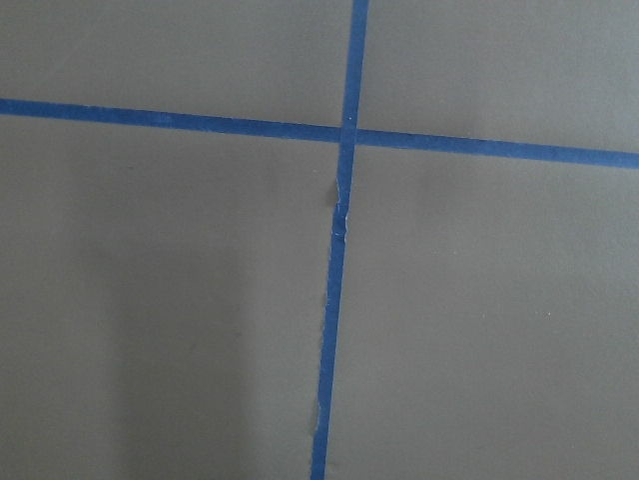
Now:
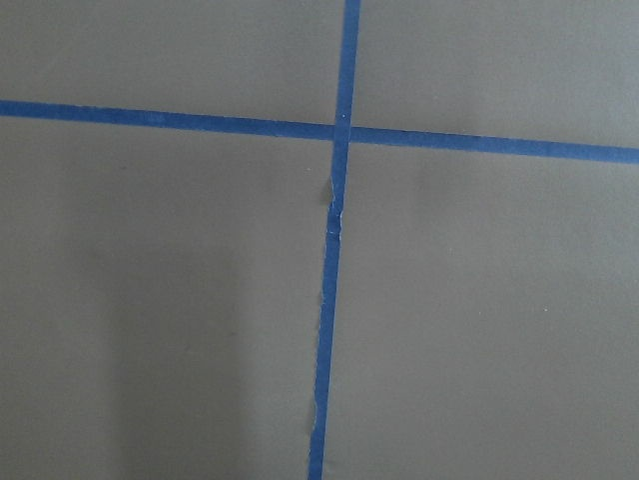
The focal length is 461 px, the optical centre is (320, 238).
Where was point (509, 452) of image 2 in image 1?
[511, 455]
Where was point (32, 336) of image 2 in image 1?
[37, 334]
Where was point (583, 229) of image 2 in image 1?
[588, 234]
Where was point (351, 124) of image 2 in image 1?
[358, 126]
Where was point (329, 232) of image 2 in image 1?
[335, 234]
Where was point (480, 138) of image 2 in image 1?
[486, 142]
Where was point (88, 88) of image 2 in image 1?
[96, 88]
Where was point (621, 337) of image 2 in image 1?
[624, 342]
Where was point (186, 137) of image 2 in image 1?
[193, 138]
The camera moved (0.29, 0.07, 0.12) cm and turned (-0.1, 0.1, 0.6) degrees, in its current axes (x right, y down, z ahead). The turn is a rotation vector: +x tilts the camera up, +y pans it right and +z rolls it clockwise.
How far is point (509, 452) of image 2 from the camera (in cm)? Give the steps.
Match in image 1: (511, 455)
Lens distortion: small
Corrected for the turn = (511, 455) rotated by (0.1, -0.1, -0.6) degrees = (512, 452)
Shift in x = 512 - 509 = 3 px, too small to triangulate
Depth ~ 32.6 cm
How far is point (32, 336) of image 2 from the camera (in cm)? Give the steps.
Match in image 1: (37, 334)
Lens distortion: small
Corrected for the turn = (37, 334) rotated by (0.1, -0.1, -0.6) degrees = (37, 336)
Shift in x = 37 - 32 = 5 px, too small to triangulate
Depth ~ 31.0 cm
